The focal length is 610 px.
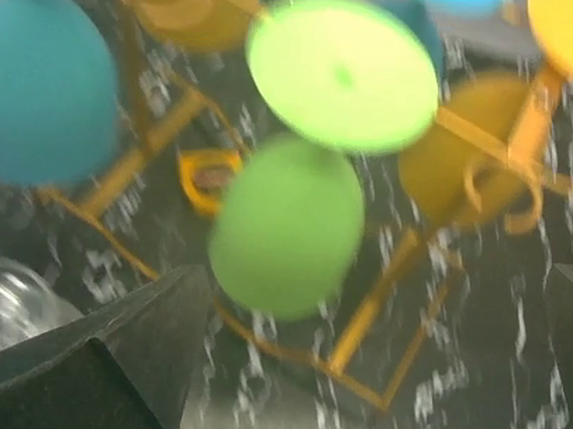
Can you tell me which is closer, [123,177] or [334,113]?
[334,113]

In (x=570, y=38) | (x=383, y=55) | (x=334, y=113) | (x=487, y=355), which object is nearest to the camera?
(x=334, y=113)

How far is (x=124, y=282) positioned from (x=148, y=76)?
0.710 feet

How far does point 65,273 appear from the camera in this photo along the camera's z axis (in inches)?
20.94

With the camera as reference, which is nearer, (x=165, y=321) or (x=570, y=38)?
(x=165, y=321)

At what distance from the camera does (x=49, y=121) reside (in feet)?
1.078

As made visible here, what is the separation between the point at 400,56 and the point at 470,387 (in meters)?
0.390

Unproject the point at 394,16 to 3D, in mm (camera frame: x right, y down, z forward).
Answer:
(60, -110, 330)

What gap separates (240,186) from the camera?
1.055 feet

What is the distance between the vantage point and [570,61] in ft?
0.875

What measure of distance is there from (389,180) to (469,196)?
29.3 cm

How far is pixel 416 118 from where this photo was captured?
0.226m

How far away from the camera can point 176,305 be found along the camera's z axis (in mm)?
134

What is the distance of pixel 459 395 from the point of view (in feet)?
1.750

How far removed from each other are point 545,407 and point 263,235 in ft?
1.248

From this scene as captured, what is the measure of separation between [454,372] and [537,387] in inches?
3.34

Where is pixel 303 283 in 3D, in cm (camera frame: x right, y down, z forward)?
(1.0, 3.6, 32.4)

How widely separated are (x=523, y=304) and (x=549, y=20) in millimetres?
374

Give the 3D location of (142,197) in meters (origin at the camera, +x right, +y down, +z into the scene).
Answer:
(-0.125, -0.015, 0.572)

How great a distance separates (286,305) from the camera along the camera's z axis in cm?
34.6

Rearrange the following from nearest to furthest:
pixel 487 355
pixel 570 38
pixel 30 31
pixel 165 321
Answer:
pixel 165 321, pixel 570 38, pixel 30 31, pixel 487 355

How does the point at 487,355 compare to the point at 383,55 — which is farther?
the point at 487,355

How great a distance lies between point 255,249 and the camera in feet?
1.035
